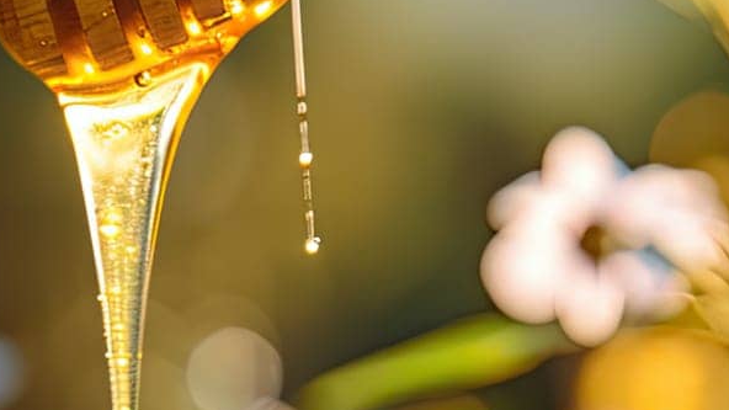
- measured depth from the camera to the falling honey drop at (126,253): 0.491 meters.
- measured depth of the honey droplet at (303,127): 0.525 meters.
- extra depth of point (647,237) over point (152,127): 0.095 meters.
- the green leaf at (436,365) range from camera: 0.616 meters.
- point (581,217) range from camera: 0.605 meters.
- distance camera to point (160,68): 0.476 meters.
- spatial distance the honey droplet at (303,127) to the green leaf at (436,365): 0.103 meters.
